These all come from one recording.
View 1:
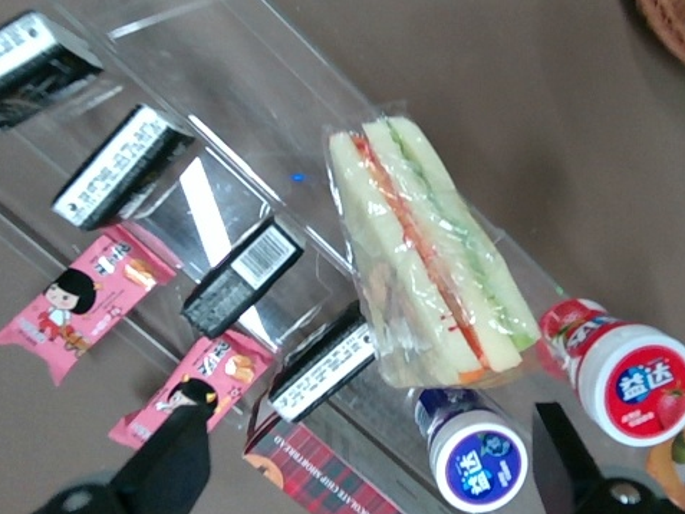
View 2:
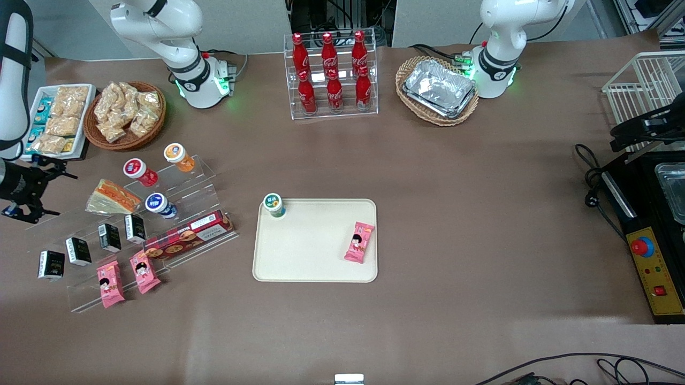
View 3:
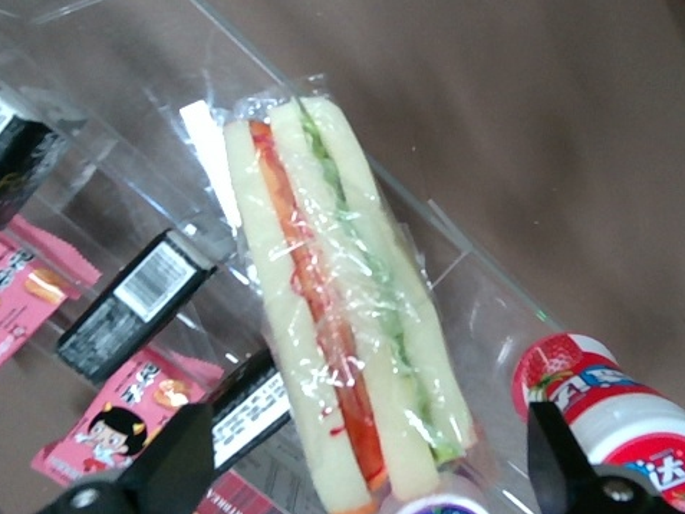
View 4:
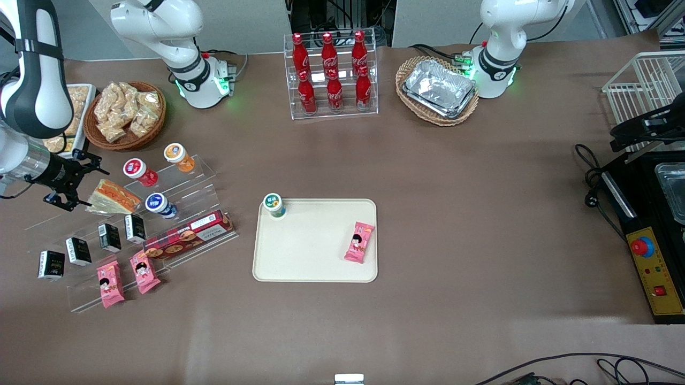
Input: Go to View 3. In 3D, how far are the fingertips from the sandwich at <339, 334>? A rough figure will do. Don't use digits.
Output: two centimetres
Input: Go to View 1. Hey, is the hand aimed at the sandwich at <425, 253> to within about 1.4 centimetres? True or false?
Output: false
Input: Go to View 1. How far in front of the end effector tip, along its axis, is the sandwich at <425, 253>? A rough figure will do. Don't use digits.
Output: nine centimetres
